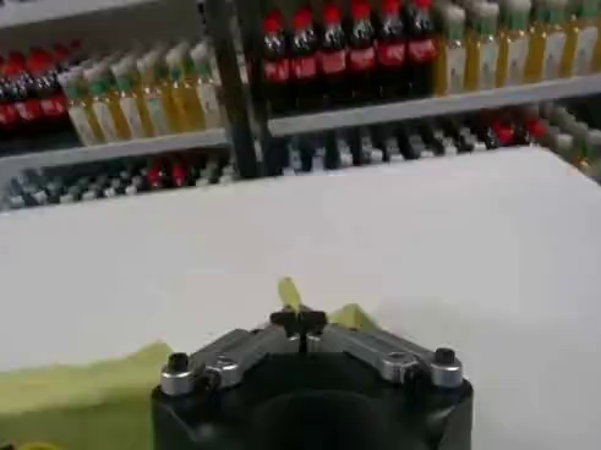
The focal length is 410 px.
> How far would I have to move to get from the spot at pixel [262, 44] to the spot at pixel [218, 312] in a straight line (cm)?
Approx. 83.8 centimetres.
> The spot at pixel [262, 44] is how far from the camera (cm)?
Approx. 101.8 centimetres.
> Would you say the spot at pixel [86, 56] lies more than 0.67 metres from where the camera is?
Yes.
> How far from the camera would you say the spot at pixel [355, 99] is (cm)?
Approx. 106.5 centimetres.
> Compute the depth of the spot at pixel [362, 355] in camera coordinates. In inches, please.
Approx. 6.2 inches.
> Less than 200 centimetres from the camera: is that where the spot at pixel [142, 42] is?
Yes.
